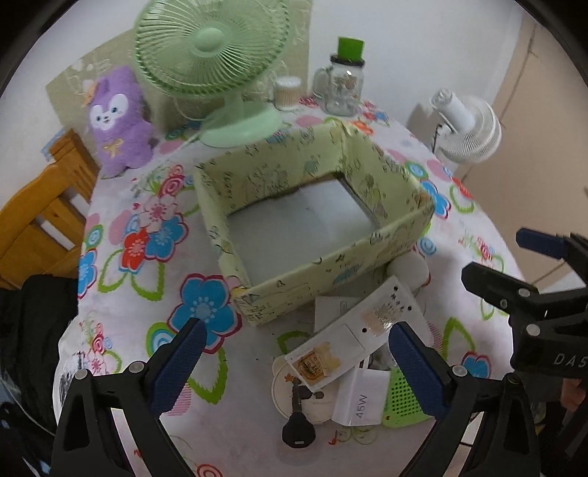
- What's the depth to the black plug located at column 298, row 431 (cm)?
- 16.4cm, roughly.
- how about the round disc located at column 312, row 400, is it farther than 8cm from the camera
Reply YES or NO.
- YES
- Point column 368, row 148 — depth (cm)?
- It's 23.1cm away.
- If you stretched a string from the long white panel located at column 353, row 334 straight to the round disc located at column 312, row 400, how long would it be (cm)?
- That's roughly 7.9cm.
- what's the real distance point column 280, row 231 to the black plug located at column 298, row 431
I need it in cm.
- ~22.2cm
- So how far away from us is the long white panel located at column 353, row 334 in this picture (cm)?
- Looks like 17.9cm.
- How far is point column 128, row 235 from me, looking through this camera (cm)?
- It's about 27.4cm away.
